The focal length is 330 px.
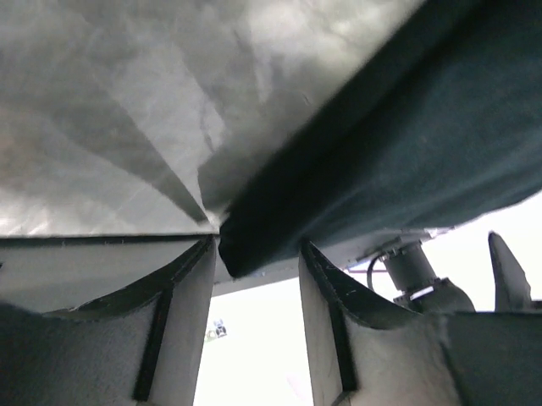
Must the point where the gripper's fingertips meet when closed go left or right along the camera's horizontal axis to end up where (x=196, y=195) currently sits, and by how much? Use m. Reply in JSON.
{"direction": "left", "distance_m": 0.019}

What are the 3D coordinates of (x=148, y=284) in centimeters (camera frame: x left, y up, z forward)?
(3.3, -2.2, 9.0)

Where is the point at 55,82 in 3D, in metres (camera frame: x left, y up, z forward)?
(0.036, 0.020, 0.054)

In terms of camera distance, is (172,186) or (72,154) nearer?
(72,154)

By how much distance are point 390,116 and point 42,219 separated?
0.330 feet

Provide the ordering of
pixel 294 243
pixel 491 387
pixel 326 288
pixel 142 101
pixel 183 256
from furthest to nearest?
pixel 294 243, pixel 183 256, pixel 326 288, pixel 142 101, pixel 491 387

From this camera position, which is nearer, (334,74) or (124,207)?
(334,74)

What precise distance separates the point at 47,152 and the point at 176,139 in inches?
1.07

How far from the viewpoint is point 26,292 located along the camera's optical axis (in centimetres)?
13.3

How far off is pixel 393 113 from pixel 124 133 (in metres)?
0.07

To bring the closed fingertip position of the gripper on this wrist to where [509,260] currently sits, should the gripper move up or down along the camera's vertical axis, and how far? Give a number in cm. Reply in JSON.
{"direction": "down", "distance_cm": 3.1}

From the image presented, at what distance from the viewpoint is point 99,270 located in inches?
5.51

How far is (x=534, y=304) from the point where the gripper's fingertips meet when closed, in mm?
287

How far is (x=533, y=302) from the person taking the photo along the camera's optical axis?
11.41 inches

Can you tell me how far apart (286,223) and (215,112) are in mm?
61

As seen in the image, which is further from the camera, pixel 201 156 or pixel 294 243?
pixel 294 243

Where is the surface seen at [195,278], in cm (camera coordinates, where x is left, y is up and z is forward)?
(2.4, -2.4, 10.7)

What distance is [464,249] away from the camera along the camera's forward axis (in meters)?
0.73

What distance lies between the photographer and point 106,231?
0.367ft

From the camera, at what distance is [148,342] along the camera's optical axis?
0.07 metres

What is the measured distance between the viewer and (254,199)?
0.13 metres

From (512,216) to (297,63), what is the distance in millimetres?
775

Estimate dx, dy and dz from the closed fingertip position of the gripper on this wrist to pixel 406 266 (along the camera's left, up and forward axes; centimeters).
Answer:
(-20.7, -7.3, 33.5)

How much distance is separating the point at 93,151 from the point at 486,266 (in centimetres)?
81.4

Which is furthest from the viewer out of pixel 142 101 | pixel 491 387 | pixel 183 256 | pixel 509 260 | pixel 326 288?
pixel 509 260

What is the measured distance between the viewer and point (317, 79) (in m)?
0.08

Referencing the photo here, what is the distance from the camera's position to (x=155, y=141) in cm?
7.8
